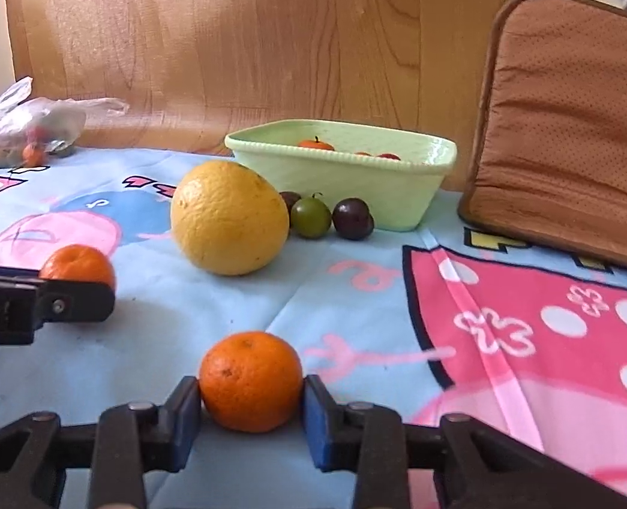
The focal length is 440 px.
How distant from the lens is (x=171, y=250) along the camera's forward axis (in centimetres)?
27.0

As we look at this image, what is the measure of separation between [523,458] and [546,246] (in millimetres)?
265

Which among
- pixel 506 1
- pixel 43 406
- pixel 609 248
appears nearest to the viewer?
pixel 43 406

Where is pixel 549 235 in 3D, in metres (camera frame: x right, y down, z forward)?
(0.173, -0.016, 0.293)

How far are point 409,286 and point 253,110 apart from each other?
0.36m

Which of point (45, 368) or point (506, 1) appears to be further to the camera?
point (506, 1)

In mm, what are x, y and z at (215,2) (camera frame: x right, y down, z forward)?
(-105, -299, 459)

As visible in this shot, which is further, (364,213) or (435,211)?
(435,211)

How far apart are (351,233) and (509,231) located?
124 mm

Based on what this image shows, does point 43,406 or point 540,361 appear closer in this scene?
point 43,406

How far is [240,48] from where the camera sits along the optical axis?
1.585 ft

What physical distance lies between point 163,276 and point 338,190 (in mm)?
132

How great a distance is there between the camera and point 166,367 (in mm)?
175

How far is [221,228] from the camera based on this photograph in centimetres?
22.1

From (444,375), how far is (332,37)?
0.39m

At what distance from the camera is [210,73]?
512mm

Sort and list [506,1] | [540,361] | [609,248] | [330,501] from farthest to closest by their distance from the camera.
1. [506,1]
2. [609,248]
3. [540,361]
4. [330,501]

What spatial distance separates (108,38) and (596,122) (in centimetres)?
61.6

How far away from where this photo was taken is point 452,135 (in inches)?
17.92

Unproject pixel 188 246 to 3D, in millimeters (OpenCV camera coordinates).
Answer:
(-66, -5, 230)

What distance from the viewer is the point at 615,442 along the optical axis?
0.14 metres

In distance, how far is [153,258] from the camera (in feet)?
0.85

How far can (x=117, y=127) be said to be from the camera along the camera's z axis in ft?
1.81
